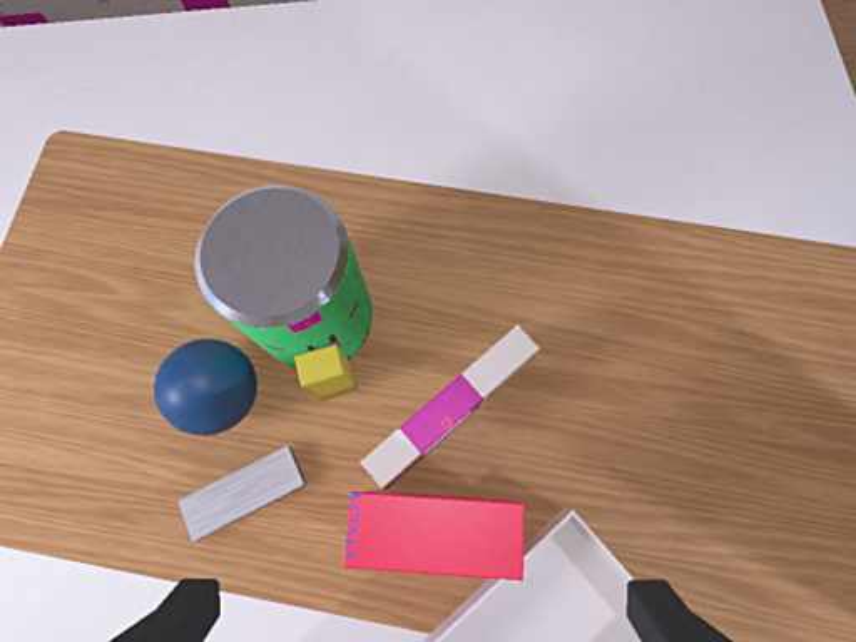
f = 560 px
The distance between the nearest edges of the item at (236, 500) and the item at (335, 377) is 33 mm.
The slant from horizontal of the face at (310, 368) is 0°.
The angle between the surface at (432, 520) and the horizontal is 0°.
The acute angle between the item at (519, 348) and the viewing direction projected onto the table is 53°.
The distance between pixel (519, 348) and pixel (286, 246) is 142 mm.
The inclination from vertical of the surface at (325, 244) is 90°.
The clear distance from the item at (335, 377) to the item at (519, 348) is 39 mm.
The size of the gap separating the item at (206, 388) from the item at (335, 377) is 30 mm.
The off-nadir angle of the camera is 17°.
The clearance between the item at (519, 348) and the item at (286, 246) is 58 mm.
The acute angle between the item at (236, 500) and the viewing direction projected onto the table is 67°.
